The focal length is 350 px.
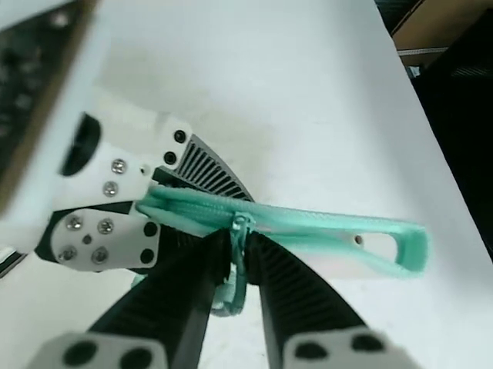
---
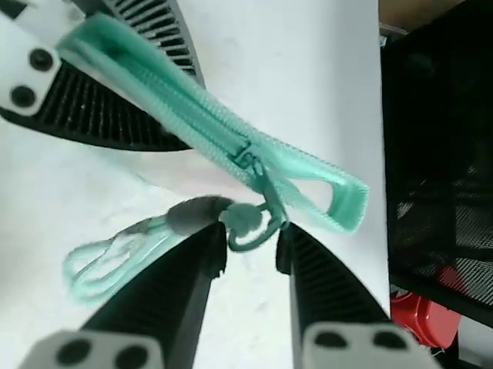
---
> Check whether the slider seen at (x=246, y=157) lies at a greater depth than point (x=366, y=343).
Yes.
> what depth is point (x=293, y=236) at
Approximately 12.8 centimeters.
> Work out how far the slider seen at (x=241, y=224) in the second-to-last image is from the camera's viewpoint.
Approximately 14.5 centimeters.
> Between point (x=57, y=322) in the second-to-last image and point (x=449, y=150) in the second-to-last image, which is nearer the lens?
Point (x=57, y=322) in the second-to-last image.
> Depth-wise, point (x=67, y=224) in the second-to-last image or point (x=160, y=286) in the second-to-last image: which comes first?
Point (x=160, y=286) in the second-to-last image.
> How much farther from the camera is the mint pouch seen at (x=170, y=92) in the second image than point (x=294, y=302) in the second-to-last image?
4.6 centimeters.
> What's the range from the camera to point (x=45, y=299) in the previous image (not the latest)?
Approximately 28.1 centimeters.
